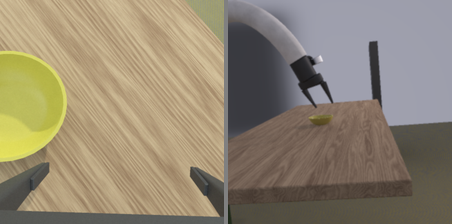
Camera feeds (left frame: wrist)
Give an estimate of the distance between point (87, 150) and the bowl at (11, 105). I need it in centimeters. About 8.3 centimeters
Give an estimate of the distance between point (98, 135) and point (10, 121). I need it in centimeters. About 8.4 centimeters
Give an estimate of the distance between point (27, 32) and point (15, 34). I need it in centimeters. About 1.2 centimeters
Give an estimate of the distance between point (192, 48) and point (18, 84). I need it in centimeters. About 20.4 centimeters
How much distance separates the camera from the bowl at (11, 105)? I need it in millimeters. About 218 millimeters
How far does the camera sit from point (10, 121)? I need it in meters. About 0.214 meters
